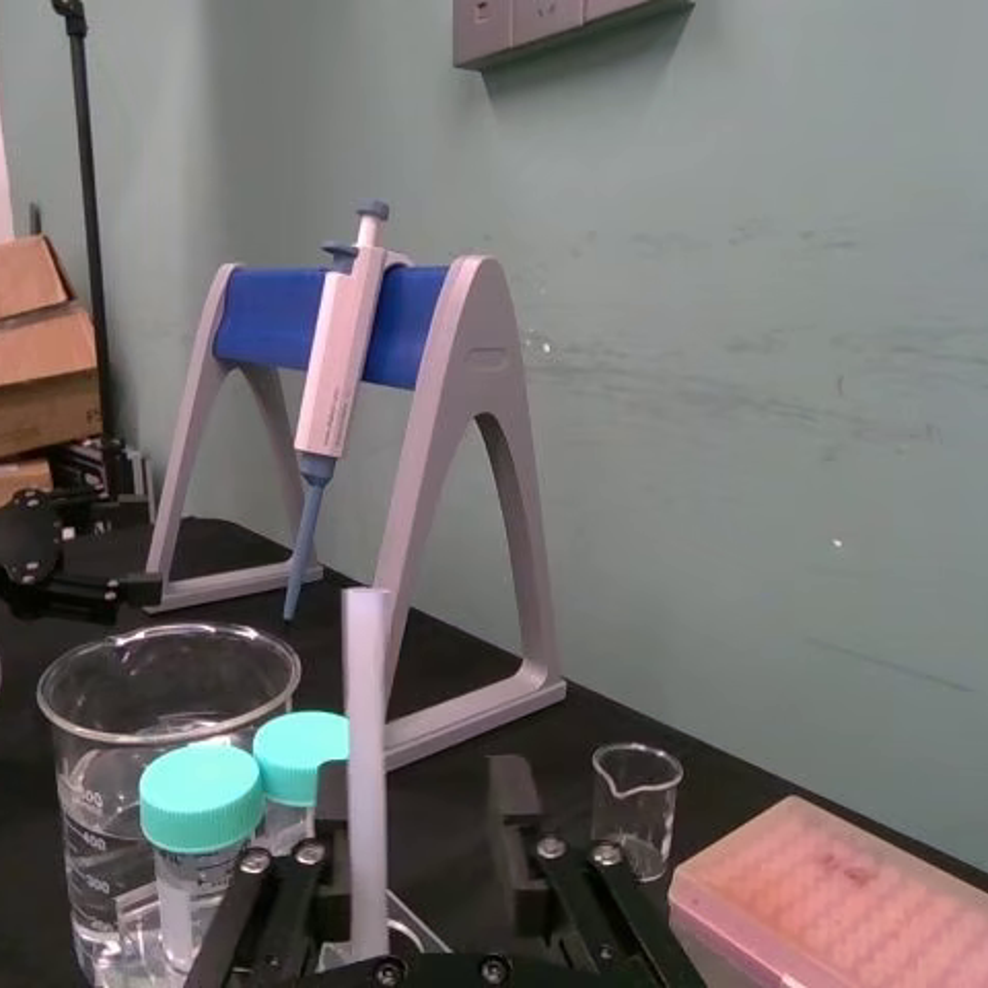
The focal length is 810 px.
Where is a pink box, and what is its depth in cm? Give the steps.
Position in the image: (799, 900)
Opposite edges: (669, 892), (980, 892)
Size in the image = 980 − 669 = 311 px
Real size ≈ 10.9 cm
Depth = focal length × real size / size in the image = 810 × 10.9 / 311 = 28.4 cm
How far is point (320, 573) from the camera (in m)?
0.74
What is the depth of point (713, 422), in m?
0.72
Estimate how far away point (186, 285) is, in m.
1.51
